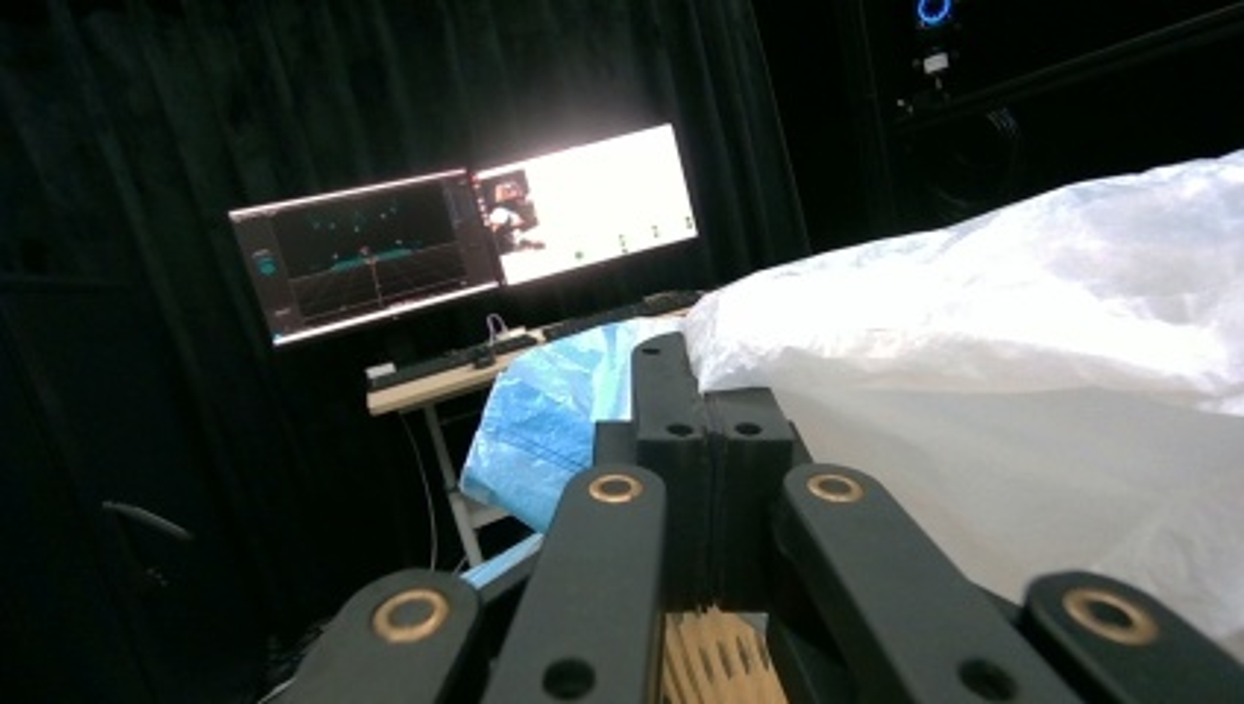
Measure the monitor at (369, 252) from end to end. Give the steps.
Physical size ~ 58.9 cm
Edges: (250, 280), (482, 226)
Size in the image = sqrt((482 - 250)**2 + (280 - 226)**2) = 238 px
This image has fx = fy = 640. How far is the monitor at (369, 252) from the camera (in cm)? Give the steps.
Distance from the camera = focal length * physical size / size in the image = 640 * 58.9 / 238 = 158.4 cm
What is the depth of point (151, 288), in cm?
167.1
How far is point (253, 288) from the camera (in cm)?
155.3
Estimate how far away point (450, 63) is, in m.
1.91
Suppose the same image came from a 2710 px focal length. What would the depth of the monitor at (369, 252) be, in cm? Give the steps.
Distance from the camera = focal length * physical size / size in the image = 2710 * 58.9 / 238 = 670.7 cm
